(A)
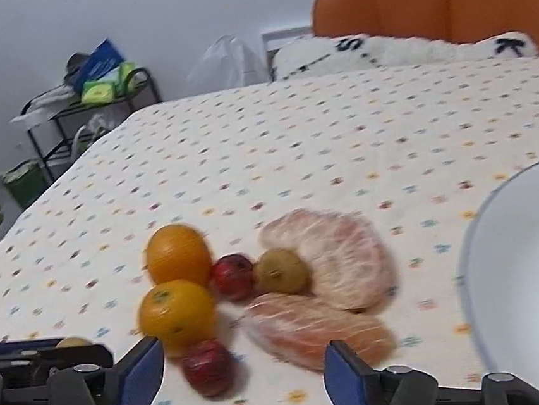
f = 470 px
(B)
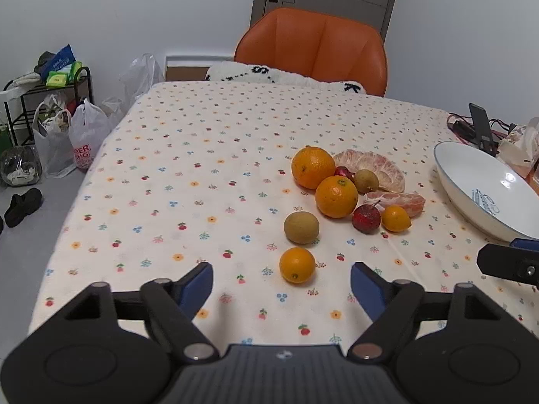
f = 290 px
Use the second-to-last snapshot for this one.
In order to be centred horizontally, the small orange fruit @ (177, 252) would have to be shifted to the right.
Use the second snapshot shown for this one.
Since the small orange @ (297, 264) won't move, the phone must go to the left in the image to meet it.
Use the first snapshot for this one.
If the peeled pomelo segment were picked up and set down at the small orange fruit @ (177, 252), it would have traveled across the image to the left.
